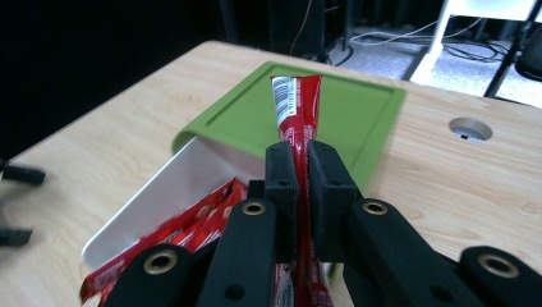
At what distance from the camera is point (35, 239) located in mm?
309

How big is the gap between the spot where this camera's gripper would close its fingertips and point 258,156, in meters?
0.075

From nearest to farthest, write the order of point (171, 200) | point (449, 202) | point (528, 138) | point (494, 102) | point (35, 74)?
point (171, 200) → point (449, 202) → point (528, 138) → point (494, 102) → point (35, 74)

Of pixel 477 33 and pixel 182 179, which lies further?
pixel 477 33

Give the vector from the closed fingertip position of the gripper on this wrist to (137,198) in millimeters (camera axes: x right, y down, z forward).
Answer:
(-99, 24, 76)

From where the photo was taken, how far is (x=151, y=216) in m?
0.202

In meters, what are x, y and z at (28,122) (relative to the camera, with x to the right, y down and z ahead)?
(-0.638, -0.082, 0.727)

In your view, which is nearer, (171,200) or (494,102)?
(171,200)

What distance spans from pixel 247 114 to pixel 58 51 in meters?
0.809

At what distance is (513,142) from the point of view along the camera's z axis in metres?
0.343

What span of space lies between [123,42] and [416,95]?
2.926 feet

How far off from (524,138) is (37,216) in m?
0.607

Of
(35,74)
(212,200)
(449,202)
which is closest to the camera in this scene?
(212,200)

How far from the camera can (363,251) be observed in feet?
0.204

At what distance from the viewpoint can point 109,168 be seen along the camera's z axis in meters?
0.381

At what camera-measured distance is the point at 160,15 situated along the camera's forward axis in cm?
100.3

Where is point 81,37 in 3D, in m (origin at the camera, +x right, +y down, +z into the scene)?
(-0.545, -0.332, 0.793)

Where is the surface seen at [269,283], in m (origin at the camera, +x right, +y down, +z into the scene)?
(0.000, 0.023, 0.050)

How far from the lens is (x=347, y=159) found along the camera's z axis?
178mm

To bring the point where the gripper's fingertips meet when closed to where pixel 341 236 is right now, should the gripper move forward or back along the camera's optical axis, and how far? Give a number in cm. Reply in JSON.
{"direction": "back", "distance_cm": 3.6}

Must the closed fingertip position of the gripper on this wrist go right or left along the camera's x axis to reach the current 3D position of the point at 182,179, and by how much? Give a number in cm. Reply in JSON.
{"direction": "left", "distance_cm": 7.9}

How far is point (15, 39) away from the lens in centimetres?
67.7

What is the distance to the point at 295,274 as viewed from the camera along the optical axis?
0.085m

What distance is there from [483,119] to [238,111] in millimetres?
352

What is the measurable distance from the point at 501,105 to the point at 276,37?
1281 mm

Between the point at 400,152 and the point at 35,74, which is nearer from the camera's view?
the point at 400,152

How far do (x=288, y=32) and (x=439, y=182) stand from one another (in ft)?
4.447
